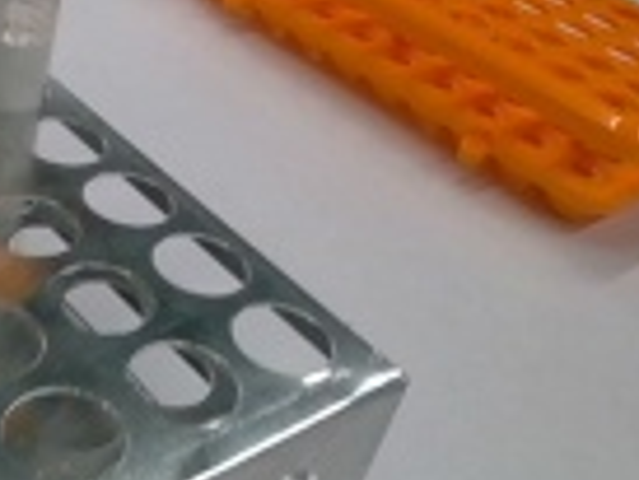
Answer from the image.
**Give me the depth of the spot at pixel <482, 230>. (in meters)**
Estimated at 0.37 meters.

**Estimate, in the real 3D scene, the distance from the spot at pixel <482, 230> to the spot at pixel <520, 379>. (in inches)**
Roughly 3 inches in a straight line.

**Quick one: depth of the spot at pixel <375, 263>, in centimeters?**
The depth is 34 centimeters.

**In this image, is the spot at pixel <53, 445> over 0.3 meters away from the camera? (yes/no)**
No.

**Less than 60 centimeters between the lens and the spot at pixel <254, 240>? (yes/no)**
Yes.

